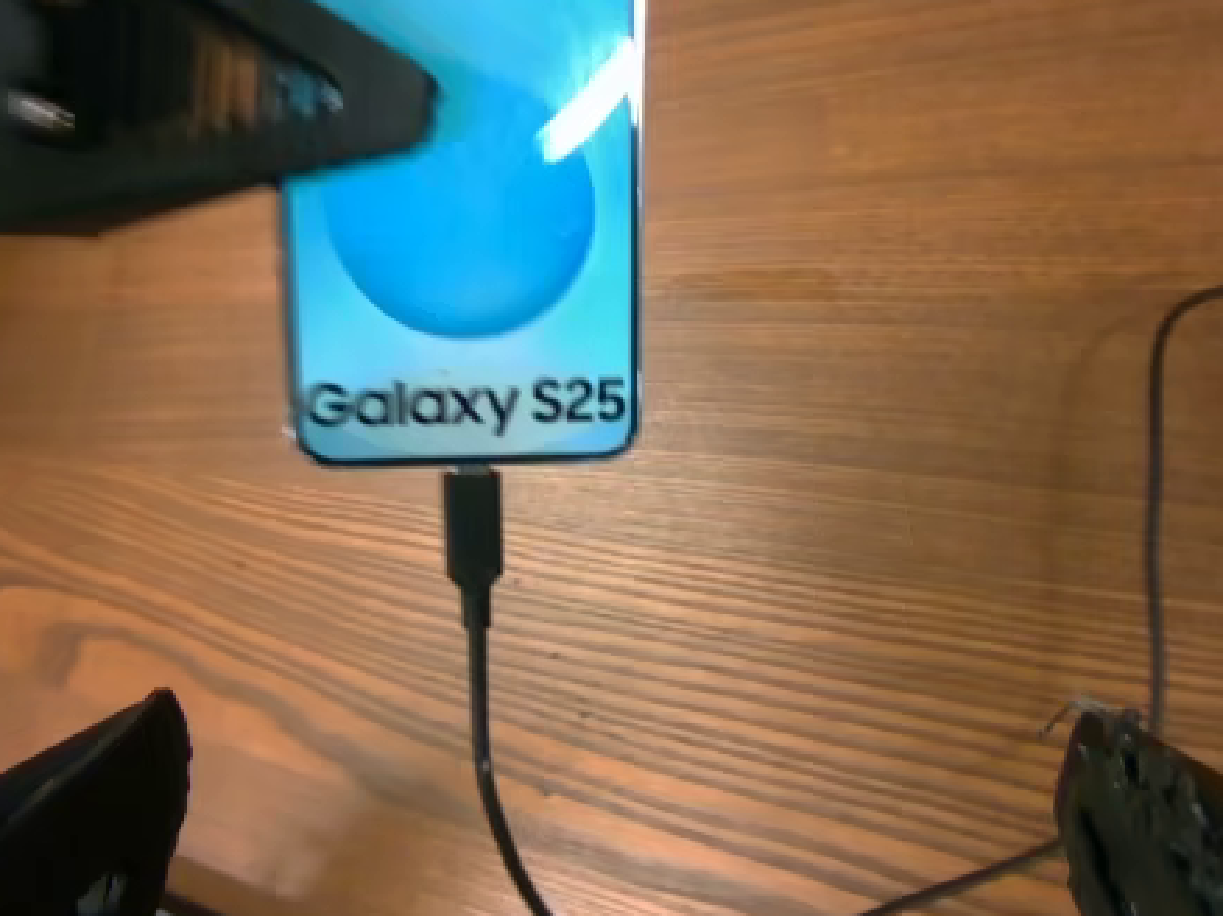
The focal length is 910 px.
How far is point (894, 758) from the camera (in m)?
0.349
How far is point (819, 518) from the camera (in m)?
0.387
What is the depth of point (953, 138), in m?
0.404
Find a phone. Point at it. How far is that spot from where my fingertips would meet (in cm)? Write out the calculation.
Where the fingertips would meet: at (623, 752), depth ≈ 9.5 cm
Phone: at (462, 241), depth ≈ 17.3 cm
Ahead = object depth - fingertip depth = 17.3 - 9.5 = 7.8 cm
Right of the fingertips ≈ -3.1 cm
Down from the fingertips ≈ -6.9 cm
Total distance = sqrt(ahead^2 + right^2 + down^2) = sqrt(7.8^2 + (-3.1)^2 + (-6.9)^2) = 10.9 cm
